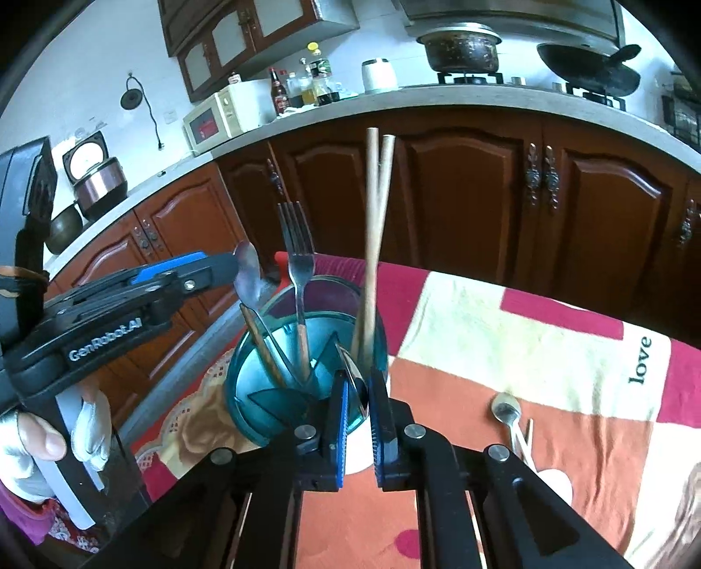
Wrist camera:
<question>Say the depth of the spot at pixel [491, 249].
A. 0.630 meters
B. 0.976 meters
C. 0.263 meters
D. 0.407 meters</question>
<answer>A.</answer>
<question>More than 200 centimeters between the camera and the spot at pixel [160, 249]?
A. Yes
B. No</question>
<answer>B.</answer>
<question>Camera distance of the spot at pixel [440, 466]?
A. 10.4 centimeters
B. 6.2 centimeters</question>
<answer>B.</answer>
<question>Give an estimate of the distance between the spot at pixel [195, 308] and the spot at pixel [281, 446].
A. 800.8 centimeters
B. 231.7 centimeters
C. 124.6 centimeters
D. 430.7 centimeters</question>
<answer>C.</answer>
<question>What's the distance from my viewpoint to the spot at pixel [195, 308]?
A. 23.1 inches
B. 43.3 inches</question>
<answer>B.</answer>
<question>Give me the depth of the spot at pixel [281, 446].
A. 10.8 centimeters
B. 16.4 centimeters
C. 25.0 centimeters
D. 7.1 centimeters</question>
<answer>D.</answer>
